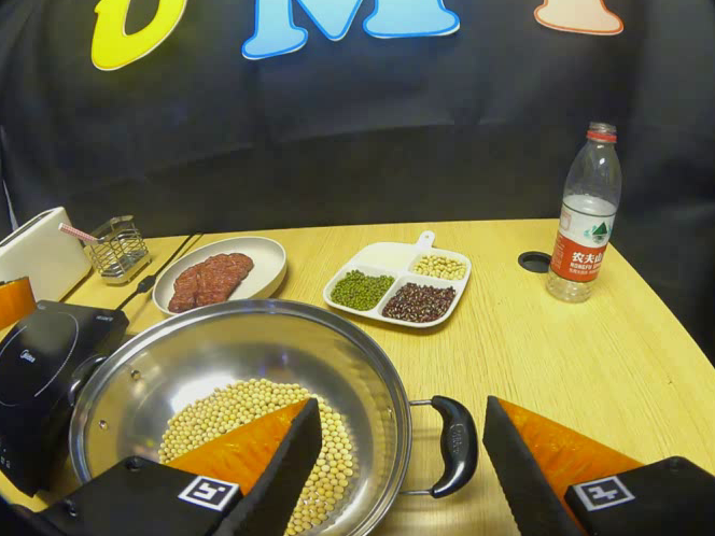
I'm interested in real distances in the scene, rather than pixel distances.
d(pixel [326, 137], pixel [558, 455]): 57.0 centimeters
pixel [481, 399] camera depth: 26.7 centimeters
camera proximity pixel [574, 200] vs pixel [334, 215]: Pixel [574, 200]
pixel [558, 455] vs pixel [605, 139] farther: Pixel [605, 139]
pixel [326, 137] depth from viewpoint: 54.2 centimeters
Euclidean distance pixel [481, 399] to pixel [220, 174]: 59.5 centimeters
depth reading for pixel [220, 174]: 60.0 centimeters
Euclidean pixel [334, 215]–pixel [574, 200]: 41.3 centimeters
